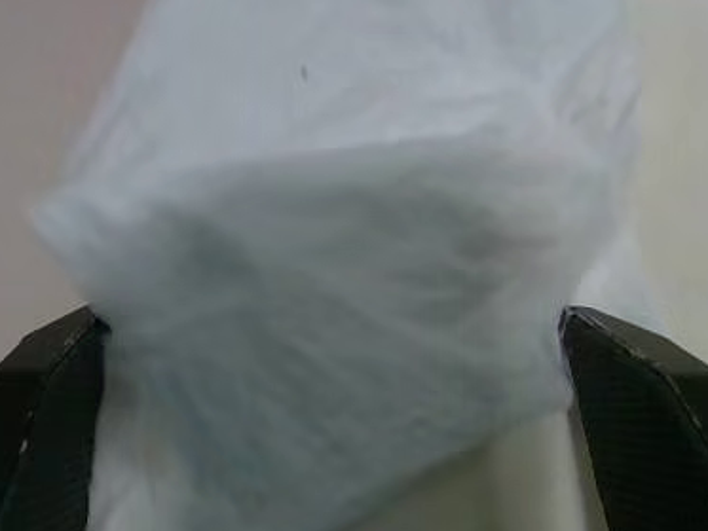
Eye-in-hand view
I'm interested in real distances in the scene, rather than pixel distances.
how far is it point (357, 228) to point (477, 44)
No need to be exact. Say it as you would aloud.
Thirty-four millimetres.
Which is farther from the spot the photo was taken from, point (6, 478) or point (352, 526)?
Point (352, 526).
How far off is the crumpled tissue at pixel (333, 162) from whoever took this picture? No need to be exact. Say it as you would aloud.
Ninety-seven millimetres.
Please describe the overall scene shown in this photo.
A thin, wrinkled white sheet of soft material fills the centre of the view, between two black gripper fingers at the left and right edges. The background is a plain, pale surface, and the image is somewhat blurry.
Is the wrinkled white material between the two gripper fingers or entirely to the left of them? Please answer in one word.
Between
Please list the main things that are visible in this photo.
White wrinkled sheet, two black gripper fingers, pale background
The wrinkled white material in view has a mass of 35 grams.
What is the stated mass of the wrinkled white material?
35 grams
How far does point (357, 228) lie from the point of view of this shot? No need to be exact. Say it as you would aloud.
Ninety-seven millimetres.
